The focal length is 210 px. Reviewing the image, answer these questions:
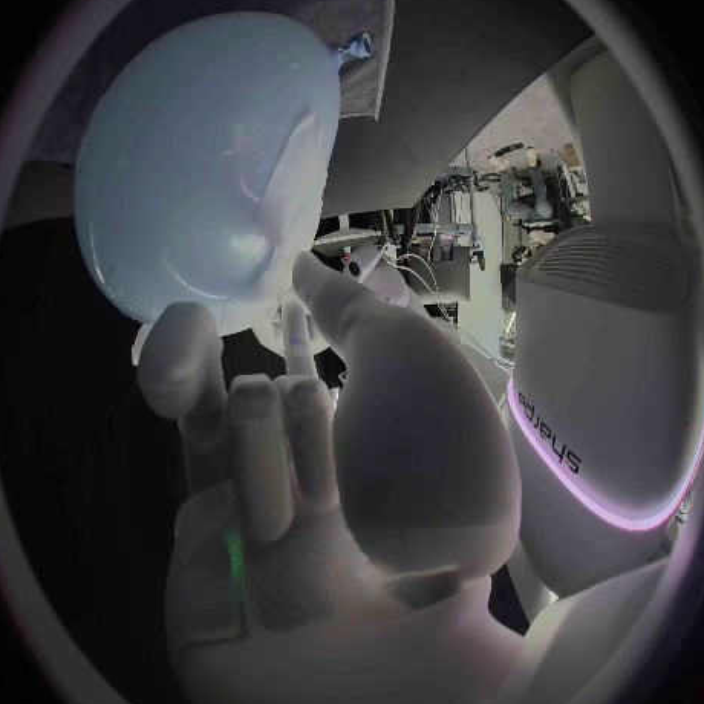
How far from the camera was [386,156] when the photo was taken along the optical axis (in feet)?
1.00

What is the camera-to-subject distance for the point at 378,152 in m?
0.29

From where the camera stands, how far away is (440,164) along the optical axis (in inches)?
12.53

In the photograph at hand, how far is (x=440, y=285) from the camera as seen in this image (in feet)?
4.48

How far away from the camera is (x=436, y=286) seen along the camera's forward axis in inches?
53.56

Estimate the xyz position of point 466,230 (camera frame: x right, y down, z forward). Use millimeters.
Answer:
(760, -647, 1161)

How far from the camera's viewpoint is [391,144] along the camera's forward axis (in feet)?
0.88

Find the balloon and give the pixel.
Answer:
(204,143)

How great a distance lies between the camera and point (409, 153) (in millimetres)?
291

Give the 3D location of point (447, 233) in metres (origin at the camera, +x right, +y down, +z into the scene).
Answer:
(0.639, -0.632, 1.204)

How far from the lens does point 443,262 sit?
132.9 cm
